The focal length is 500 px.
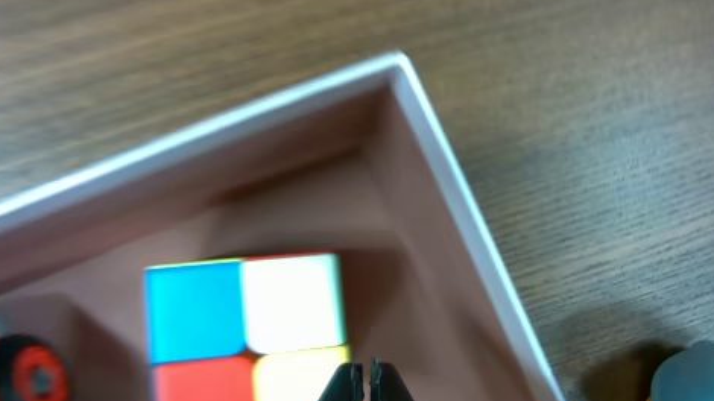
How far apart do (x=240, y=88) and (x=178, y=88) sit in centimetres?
2.3

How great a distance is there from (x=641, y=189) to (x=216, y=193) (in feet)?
0.548

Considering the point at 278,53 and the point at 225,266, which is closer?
the point at 225,266

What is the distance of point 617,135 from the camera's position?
0.655 feet

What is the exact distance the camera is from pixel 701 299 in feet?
0.644

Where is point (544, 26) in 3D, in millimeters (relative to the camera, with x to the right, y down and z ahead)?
(77, -71, 201)

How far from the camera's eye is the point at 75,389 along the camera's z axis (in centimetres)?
17.1

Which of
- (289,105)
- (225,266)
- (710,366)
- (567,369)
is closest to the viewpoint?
(289,105)

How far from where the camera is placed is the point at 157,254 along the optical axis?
7.03 inches

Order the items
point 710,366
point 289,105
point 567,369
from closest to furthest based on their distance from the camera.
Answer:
point 289,105
point 710,366
point 567,369

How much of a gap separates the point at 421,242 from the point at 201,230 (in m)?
0.080

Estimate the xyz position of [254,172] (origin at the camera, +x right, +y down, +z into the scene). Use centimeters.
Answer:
(-3.2, -0.9, 15.7)

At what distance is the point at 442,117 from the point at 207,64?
3.62 inches

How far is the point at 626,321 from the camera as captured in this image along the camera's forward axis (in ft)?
0.632

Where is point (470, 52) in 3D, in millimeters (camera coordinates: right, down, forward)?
(45, -59, 197)

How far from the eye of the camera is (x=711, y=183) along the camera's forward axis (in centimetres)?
20.1

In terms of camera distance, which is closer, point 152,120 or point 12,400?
point 12,400

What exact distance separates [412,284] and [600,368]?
8.3 centimetres

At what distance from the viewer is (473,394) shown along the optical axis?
181mm

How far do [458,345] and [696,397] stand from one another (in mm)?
79

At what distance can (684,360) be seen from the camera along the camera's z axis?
0.167 m

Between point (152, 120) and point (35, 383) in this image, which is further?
point (152, 120)

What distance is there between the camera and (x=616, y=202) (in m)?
0.197
